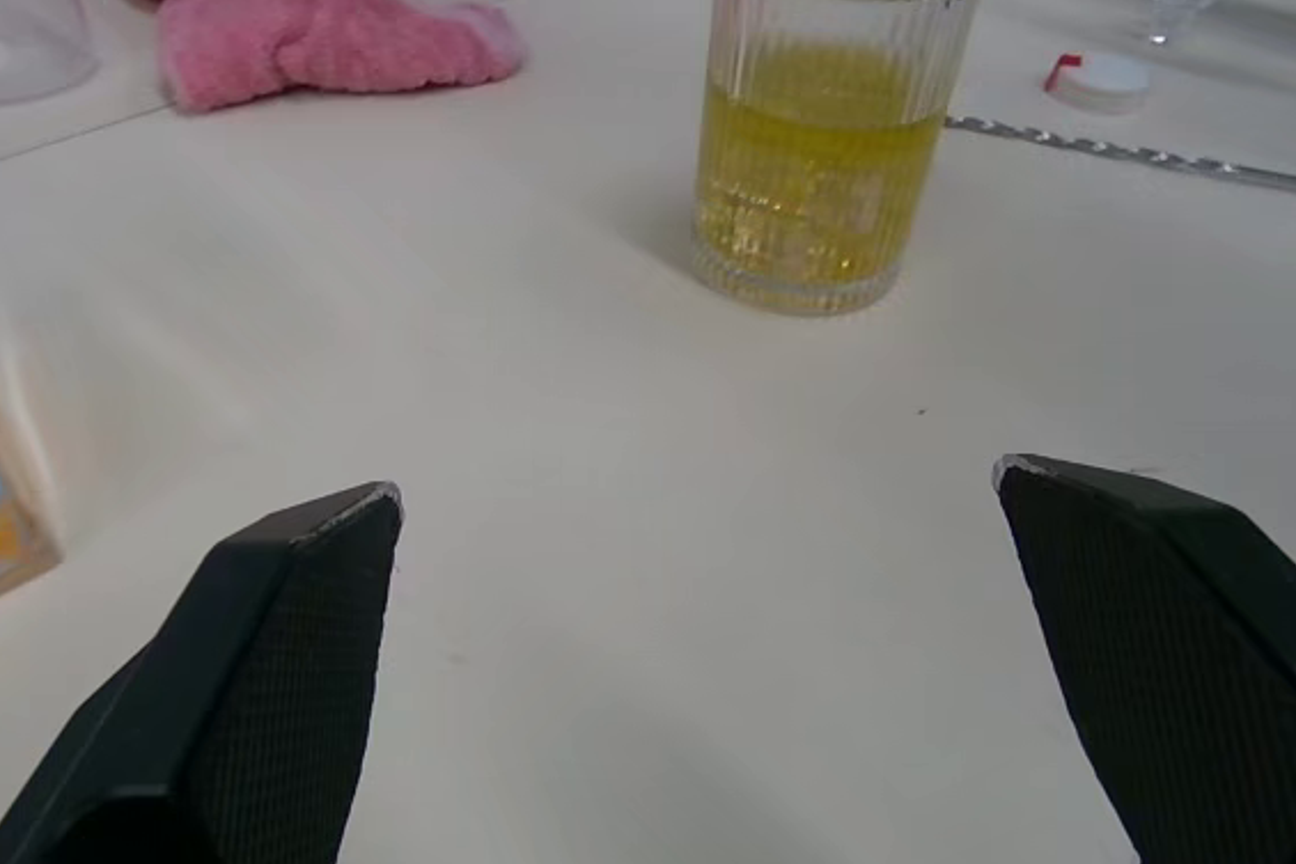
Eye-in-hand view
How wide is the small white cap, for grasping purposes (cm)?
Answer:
3.9 centimeters
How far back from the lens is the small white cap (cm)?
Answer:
37.1 centimeters
